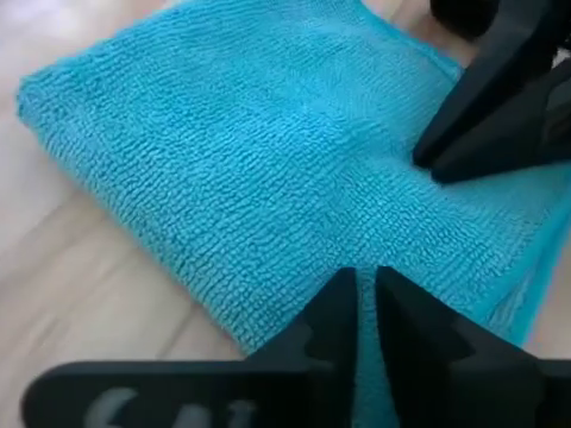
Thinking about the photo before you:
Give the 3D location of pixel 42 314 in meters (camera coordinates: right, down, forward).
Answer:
(-0.062, 0.026, 0.104)

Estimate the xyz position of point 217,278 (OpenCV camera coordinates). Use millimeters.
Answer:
(-18, 17, 103)

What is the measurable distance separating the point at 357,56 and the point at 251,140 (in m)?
0.061

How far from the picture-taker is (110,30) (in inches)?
6.75

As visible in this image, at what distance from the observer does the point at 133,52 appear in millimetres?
131

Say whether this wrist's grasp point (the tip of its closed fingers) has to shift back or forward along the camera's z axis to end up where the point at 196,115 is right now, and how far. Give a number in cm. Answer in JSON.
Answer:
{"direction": "forward", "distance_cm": 1.9}

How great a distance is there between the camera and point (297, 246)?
0.109 m

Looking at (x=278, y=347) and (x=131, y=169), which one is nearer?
(x=278, y=347)

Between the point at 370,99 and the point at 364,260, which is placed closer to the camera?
the point at 364,260

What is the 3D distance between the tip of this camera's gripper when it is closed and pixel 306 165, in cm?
4.0

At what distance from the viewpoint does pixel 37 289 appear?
0.108 m

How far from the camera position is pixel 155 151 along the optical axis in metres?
0.118

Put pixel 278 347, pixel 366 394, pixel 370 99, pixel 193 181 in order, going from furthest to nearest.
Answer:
1. pixel 370 99
2. pixel 193 181
3. pixel 366 394
4. pixel 278 347

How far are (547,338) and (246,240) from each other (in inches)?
3.61

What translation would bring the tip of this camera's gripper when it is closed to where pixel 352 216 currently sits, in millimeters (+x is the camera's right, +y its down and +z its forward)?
(-2, -19, 7)

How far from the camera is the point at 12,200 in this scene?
12.3cm

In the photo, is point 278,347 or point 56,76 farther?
point 56,76

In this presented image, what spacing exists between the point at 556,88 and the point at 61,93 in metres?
0.145

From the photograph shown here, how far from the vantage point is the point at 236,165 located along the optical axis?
0.118m

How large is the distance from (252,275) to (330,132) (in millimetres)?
54

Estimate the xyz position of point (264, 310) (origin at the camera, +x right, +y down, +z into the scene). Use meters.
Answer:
(-0.005, 0.025, 0.100)

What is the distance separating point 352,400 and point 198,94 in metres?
0.103

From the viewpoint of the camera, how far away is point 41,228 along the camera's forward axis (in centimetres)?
11.8

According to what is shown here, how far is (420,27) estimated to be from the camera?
0.189m

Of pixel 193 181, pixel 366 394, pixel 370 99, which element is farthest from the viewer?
pixel 370 99

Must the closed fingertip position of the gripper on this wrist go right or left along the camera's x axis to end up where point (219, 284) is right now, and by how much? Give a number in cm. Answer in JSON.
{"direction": "left", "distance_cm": 3.9}

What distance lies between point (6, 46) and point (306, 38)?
116 millimetres
